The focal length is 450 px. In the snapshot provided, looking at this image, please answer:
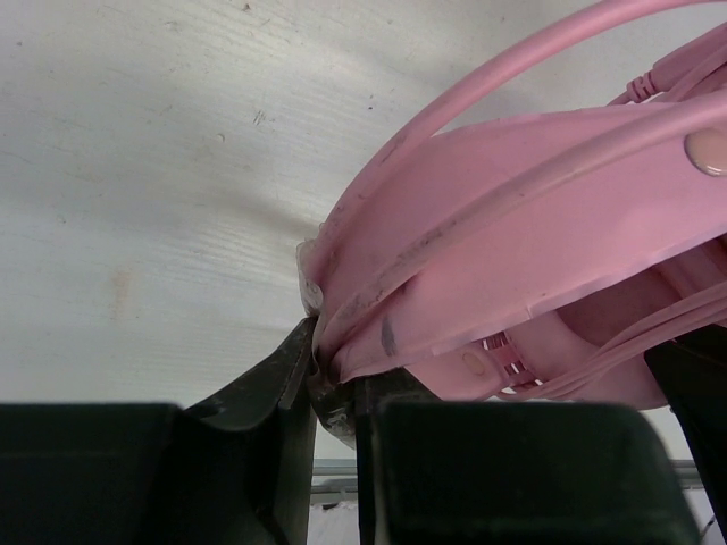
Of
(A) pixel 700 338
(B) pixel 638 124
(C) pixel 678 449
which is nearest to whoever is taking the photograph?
(B) pixel 638 124

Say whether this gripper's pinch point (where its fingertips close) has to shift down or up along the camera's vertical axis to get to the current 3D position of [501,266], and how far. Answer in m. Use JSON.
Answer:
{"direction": "up", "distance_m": 0.019}

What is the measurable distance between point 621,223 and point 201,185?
0.18m

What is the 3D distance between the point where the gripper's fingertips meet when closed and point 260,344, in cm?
12.2

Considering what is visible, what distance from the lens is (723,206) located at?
0.09 meters

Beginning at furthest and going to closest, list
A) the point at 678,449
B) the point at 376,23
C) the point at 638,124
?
the point at 678,449 → the point at 376,23 → the point at 638,124

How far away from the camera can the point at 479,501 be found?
1.17 inches

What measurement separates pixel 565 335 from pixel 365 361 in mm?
119

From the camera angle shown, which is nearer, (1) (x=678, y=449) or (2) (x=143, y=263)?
(2) (x=143, y=263)

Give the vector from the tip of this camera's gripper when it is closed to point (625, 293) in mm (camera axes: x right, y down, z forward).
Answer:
(105, -11, 14)

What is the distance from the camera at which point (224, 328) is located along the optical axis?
0.808ft

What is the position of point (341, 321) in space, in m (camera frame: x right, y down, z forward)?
(-0.003, 0.010, 0.103)

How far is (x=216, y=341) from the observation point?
247 millimetres

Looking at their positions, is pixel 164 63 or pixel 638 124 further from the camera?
pixel 164 63

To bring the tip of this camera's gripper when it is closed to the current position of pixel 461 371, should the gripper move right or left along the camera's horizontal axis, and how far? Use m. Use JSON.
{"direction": "right", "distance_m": 0.052}

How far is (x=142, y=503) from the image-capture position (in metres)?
0.04

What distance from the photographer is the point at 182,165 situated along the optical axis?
0.675 feet

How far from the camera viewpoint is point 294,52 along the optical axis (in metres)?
0.20

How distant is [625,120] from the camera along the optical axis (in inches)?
3.92

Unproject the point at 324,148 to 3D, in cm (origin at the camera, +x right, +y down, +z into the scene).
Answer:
(-1.6, -6.5, 22.6)

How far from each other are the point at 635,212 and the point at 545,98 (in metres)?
0.20

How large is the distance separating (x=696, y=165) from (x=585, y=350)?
100 millimetres

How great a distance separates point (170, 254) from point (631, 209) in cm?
19.6

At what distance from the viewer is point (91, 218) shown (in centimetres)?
20.1

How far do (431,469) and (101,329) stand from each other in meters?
0.23

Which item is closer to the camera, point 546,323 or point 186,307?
point 546,323

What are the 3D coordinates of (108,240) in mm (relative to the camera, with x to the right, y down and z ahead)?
(-115, -17, 207)
